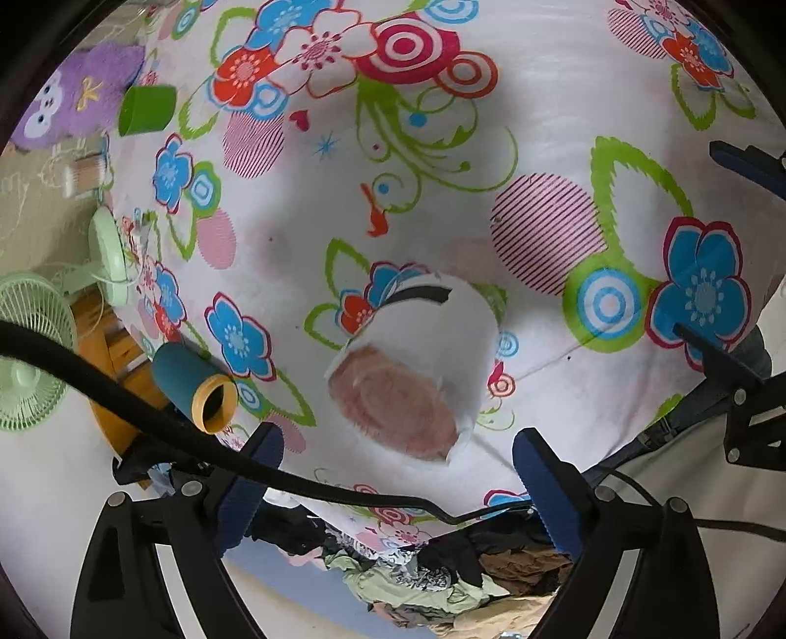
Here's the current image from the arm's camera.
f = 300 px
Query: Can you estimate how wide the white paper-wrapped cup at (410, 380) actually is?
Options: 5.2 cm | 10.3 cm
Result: 5.2 cm
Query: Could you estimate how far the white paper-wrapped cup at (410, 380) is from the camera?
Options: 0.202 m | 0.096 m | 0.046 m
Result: 0.096 m
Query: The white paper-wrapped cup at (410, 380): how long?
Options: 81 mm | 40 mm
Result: 81 mm
